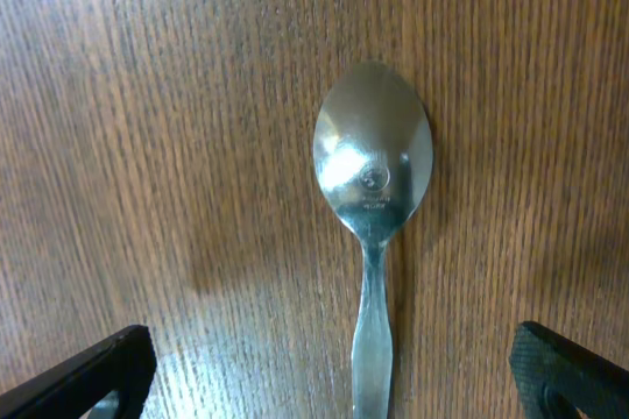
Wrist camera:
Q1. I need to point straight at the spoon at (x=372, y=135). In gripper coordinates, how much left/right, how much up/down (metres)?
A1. right: 0.009 metres, up: 0.050 metres

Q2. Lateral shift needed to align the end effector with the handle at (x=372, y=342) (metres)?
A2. right: 0.010 metres

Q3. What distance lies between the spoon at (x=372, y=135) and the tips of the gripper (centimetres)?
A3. 5.2 centimetres

